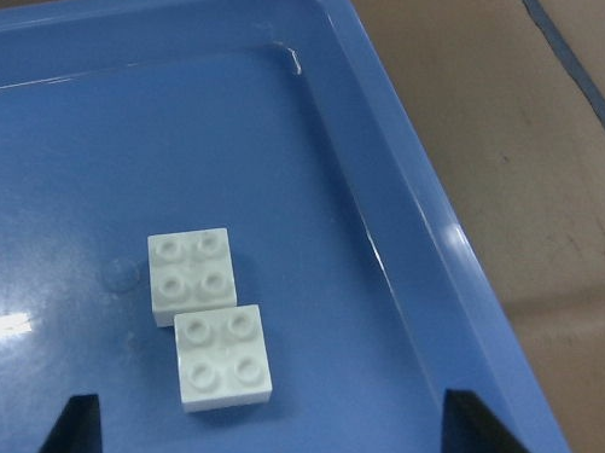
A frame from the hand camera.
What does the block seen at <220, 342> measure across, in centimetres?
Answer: Approximately 3.2 centimetres.
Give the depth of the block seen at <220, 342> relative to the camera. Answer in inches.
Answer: Approximately 7.9 inches.
